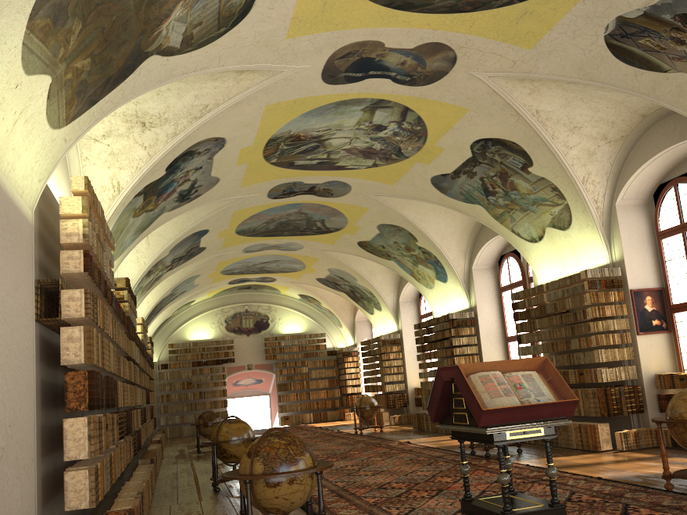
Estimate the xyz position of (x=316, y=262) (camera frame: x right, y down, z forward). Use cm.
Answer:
(-114, 20, 2999)

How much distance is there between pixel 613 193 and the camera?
50.3 feet

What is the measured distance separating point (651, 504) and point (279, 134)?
33.4 ft

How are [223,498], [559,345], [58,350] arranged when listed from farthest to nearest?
[559,345], [223,498], [58,350]

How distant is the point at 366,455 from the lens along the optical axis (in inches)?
702

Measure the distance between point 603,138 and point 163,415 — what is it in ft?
94.3

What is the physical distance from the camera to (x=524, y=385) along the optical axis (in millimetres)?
8291

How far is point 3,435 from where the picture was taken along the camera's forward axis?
640 centimetres

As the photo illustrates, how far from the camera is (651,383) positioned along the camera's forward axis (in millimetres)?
14612

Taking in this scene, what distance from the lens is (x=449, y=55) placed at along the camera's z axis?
1233cm

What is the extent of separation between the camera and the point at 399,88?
13644mm

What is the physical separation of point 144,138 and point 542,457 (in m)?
10.0

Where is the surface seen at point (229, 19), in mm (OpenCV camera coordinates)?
(-1535, -3201, 9415)

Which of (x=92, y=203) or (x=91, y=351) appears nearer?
(x=91, y=351)

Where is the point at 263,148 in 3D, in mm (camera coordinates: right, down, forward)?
(-1794, -2466, 15707)

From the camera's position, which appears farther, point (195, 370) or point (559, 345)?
point (195, 370)

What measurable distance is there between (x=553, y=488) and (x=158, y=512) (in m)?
7.00

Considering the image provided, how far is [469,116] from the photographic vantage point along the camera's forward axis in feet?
47.8

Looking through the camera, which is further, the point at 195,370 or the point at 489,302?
the point at 195,370

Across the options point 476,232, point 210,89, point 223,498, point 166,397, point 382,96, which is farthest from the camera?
point 166,397

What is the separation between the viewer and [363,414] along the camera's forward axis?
84.5ft

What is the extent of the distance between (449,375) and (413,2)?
5671mm

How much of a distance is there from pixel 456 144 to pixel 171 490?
9857mm
